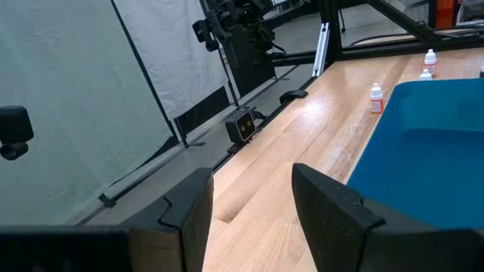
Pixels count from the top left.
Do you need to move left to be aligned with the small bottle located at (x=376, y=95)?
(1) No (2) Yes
(1) No

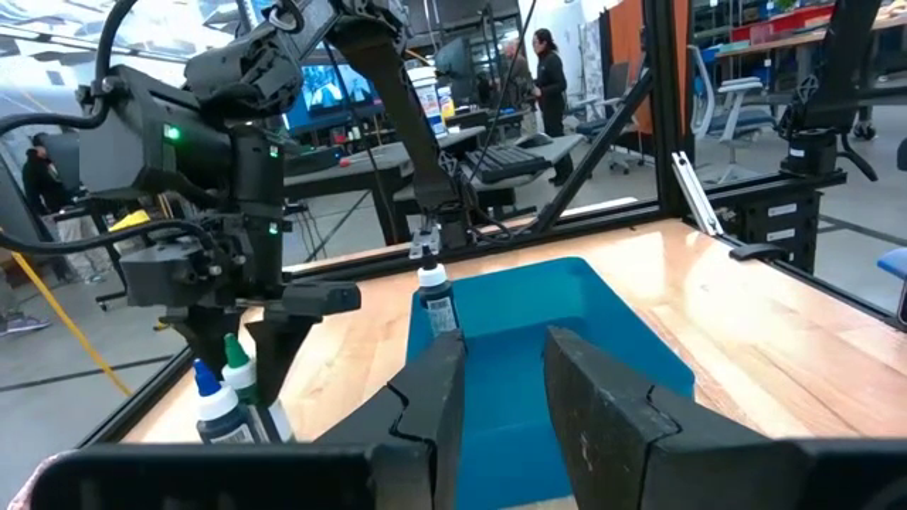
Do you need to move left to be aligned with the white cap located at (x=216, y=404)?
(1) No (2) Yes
(2) Yes

